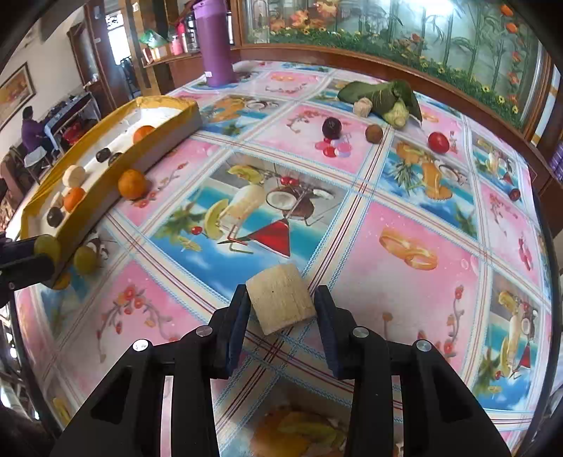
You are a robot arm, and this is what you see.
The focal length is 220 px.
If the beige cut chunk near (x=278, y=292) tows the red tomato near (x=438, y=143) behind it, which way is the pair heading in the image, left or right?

Left.

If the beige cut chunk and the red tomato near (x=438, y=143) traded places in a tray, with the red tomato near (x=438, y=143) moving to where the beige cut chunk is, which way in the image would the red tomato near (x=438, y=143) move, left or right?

Left.

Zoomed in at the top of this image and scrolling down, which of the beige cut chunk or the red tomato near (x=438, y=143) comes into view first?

The red tomato.

